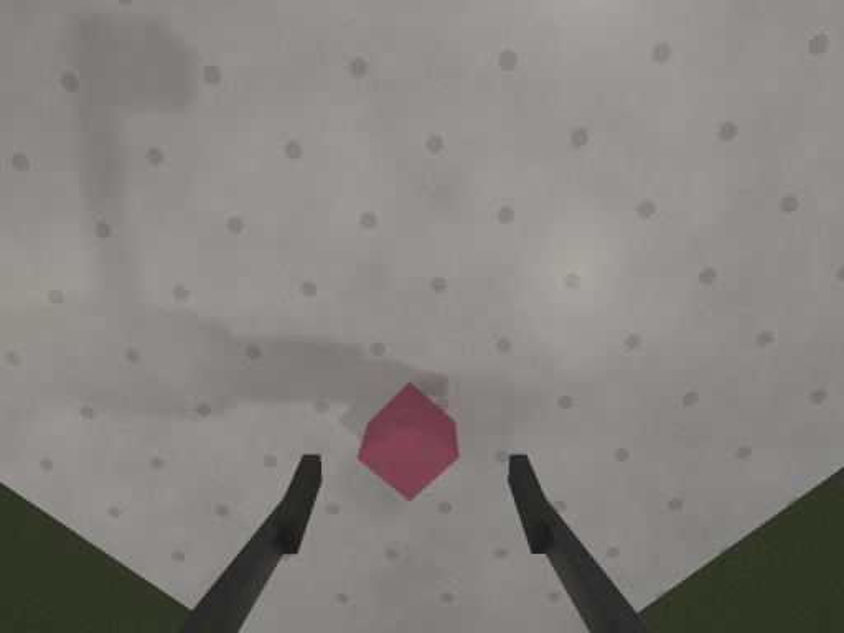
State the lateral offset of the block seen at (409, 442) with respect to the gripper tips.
left: 0.3 cm
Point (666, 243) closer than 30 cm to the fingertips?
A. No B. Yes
B
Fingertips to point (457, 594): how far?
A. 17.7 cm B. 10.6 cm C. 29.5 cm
A
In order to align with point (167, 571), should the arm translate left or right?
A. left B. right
A
